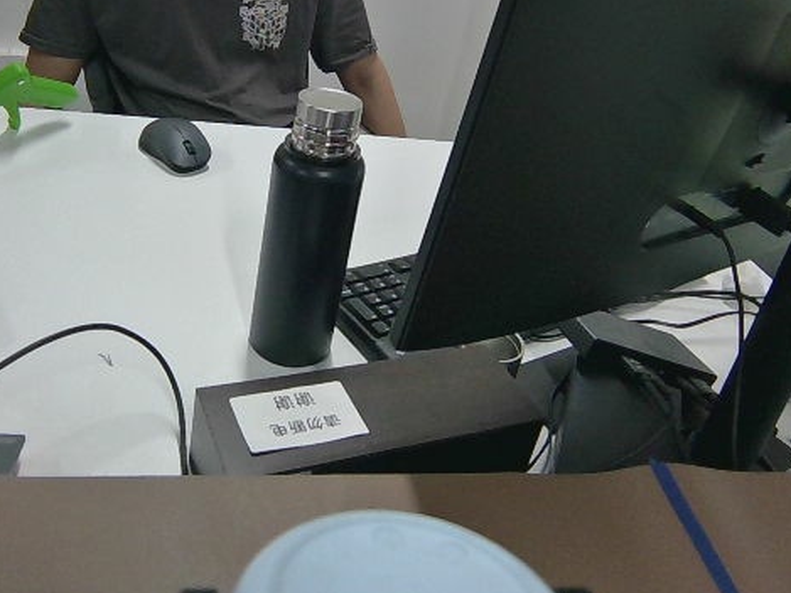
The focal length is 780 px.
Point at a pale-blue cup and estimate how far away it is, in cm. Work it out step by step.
Position in the image: (382, 565)
Edges: (253, 557), (518, 557)
Apparent span = 518 - 253 = 265 px
True span ~ 6.2 cm
Distance from the camera = focal length * true span / apparent span = 780 * 6.2 / 265 = 18.2 cm
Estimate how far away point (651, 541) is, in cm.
40.9
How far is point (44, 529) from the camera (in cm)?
36.5
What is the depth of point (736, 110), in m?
0.487
